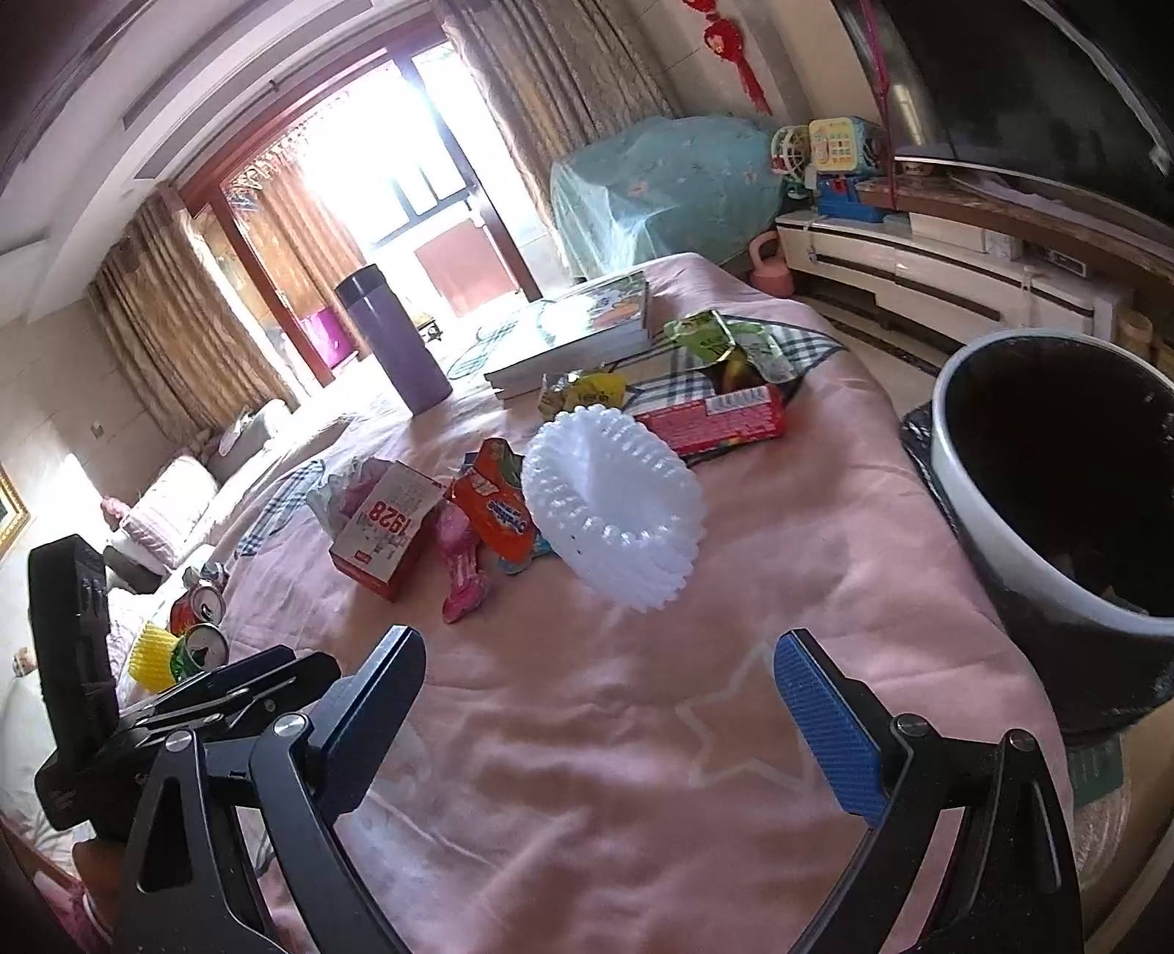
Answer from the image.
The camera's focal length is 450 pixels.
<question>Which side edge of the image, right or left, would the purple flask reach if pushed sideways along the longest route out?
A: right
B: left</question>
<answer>A: right</answer>
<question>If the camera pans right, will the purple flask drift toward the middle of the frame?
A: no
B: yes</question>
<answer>A: no</answer>
